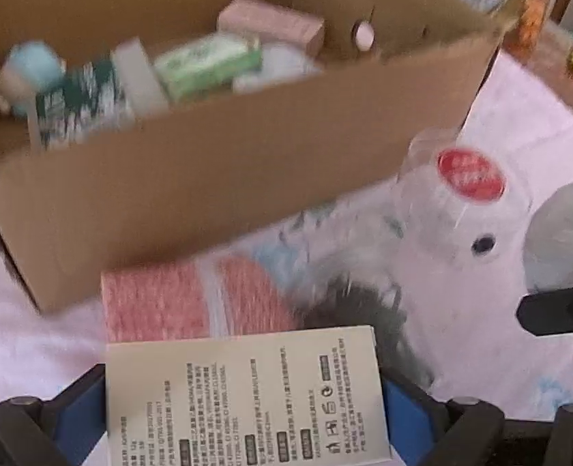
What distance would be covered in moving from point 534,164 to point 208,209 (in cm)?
26.1

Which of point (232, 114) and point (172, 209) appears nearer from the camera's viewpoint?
point (232, 114)

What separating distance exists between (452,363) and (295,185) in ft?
0.407

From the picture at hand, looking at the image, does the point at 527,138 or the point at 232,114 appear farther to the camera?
the point at 527,138

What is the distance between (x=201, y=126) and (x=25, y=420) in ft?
0.448

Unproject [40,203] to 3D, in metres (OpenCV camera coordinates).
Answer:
(-0.093, -0.012, 0.178)

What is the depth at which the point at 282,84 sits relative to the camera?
199 mm

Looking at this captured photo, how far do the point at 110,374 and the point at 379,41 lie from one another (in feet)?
1.060

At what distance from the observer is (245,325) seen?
0.213 metres

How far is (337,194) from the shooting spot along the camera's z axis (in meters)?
0.299

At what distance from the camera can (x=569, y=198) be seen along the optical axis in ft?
0.625

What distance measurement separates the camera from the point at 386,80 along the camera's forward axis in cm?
23.6

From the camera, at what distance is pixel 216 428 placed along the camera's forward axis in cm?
12.2

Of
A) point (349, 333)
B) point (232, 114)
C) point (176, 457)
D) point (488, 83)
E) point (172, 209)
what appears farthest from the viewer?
point (488, 83)

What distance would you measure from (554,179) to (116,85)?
31.5cm

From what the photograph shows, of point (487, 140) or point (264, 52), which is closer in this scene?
point (264, 52)

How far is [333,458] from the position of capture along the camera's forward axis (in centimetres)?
12.0

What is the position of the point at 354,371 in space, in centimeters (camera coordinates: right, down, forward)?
(1.9, 3.7, 13.3)

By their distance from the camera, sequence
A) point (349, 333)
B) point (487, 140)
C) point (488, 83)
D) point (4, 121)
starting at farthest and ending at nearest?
point (488, 83)
point (487, 140)
point (4, 121)
point (349, 333)

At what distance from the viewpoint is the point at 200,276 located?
22.6cm

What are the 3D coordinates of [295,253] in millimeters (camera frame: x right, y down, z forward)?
(5, 11, 279)

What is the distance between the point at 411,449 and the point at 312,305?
112mm

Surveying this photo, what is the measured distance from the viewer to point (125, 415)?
121mm
